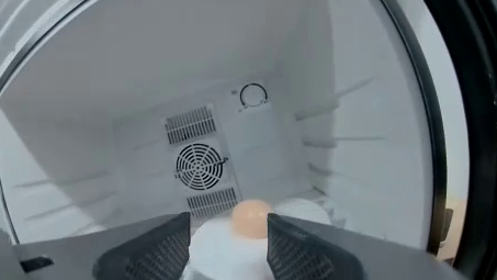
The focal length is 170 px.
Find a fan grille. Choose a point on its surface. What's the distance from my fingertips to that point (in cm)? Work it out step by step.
Where the fingertips would meet: at (220, 210), depth ≈ 10.7 cm
Fan grille: at (199, 166), depth ≈ 27.5 cm
Ahead = object depth - fingertip depth = 27.5 - 10.7 = 16.8 cm
Right of the fingertips ≈ -4.6 cm
Down from the fingertips ≈ 0.5 cm
Distance = √(ahead² + right² + down²) = √(16.8² + (-4.6)² + 0.5²) = 17.4 cm
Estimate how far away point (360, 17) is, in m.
0.08
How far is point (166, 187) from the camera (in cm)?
28.4
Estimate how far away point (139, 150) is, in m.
0.29
